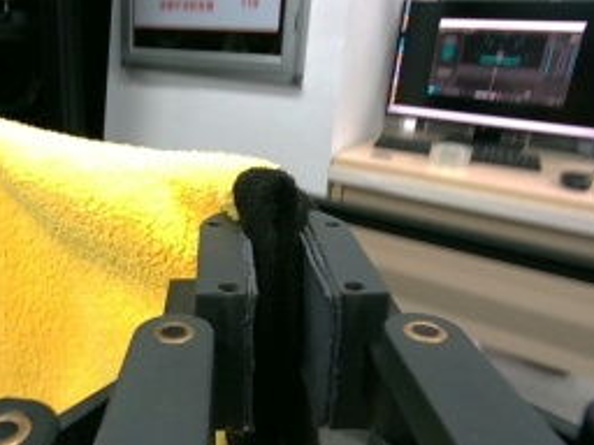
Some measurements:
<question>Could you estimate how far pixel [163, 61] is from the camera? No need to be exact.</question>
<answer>About 1.5 m</answer>
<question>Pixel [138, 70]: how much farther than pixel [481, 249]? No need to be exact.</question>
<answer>About 0.6 m</answer>
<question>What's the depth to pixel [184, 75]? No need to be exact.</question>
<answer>About 1.5 m</answer>
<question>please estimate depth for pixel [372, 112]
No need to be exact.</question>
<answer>About 1.6 m</answer>
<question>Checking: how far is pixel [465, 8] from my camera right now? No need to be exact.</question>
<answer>About 1.5 m</answer>
